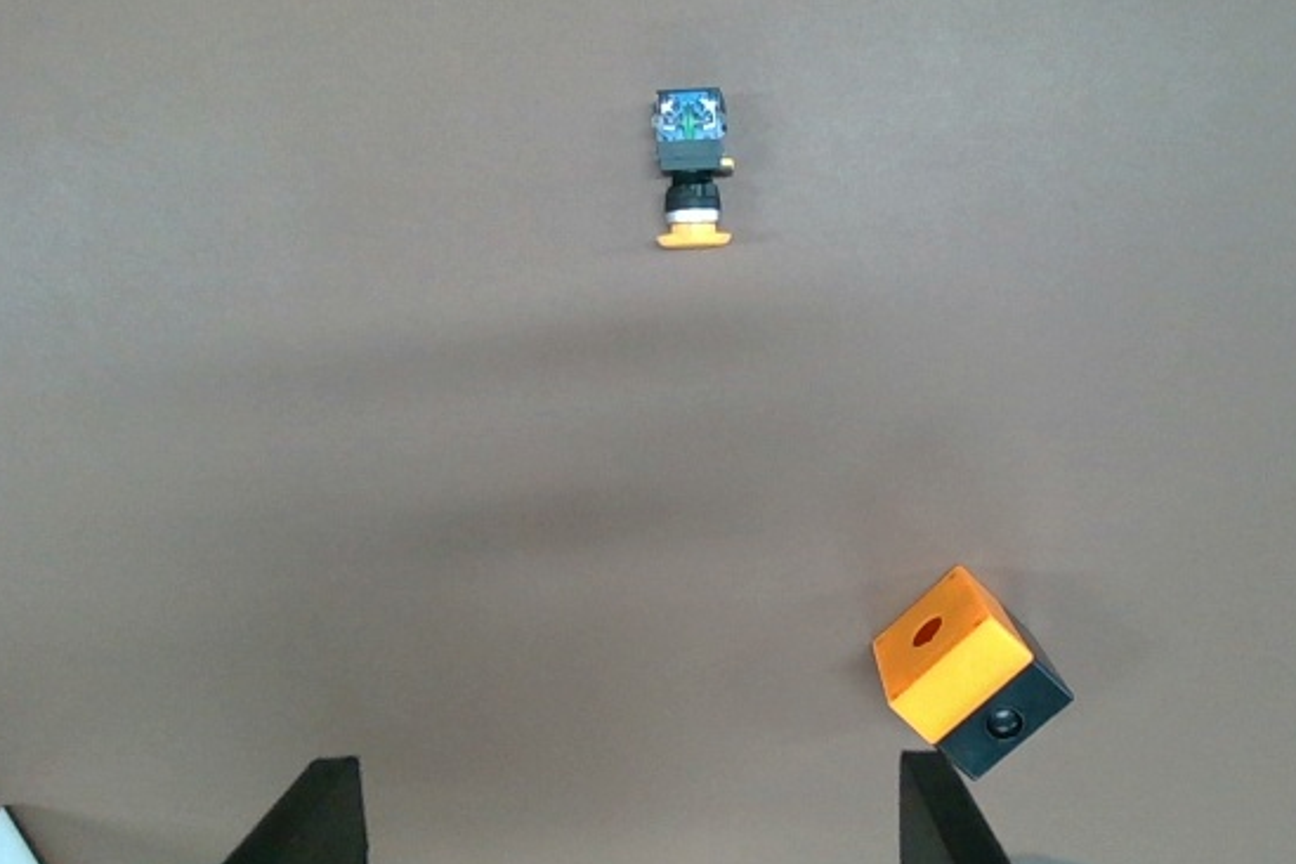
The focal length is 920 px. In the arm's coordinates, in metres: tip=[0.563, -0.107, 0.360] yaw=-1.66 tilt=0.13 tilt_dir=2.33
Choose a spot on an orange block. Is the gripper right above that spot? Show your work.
Orange block: pixel (952, 648)
Spot straight below the gripper: (724, 405)
Offset right in the image ≈ 0.121 m
Offset up in the image ≈ -0.115 m
Image right, in the arm's axes = (cos(yaw), sin(yaw)) = (cos(-1.66), sin(-1.66)) = (-0.089, -0.996)
Image up, in the arm's axes = (-sin(yaw), cos(yaw)) = (0.996, -0.089)
Move = offset right · image right + offset up · image up = 0.121 · (-0.089, -0.996) + (-0.115) · (0.996, -0.089) = (-0.125, -0.110) m
Goal = tip + move = (0.563, -0.107) + (-0.125, -0.110) = (0.438, -0.217) m
Length of the move = √((-0.125)² + (-0.110)²) = 0.167 m
Lined up (within 0.02 m)? 0.167 ≥ 0.02, so no
